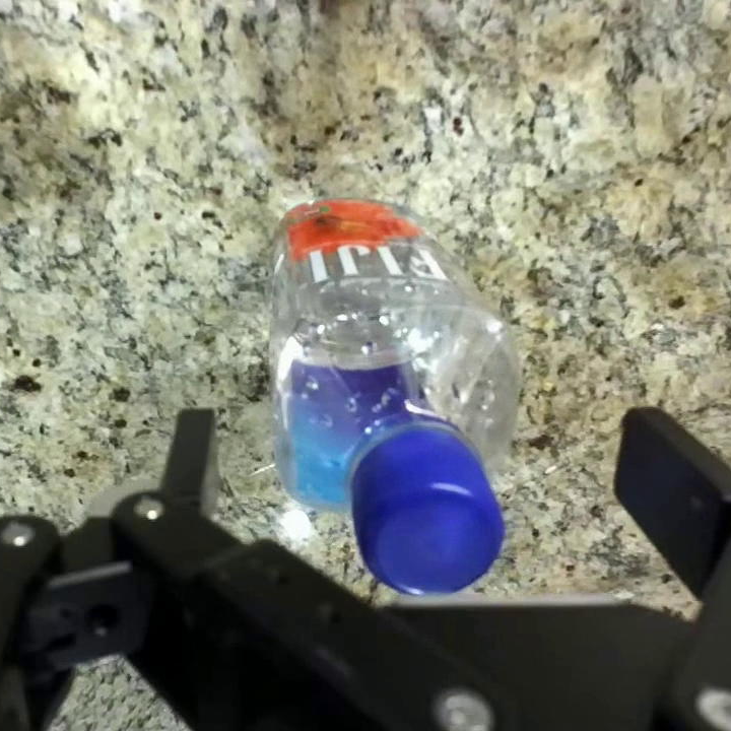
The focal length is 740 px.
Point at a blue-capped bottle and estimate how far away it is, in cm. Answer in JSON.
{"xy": [394, 361], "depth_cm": 18.4}
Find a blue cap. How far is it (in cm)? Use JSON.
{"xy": [425, 511], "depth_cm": 14.6}
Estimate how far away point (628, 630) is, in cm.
9.2
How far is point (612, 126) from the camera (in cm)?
29.0
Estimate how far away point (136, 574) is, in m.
0.11
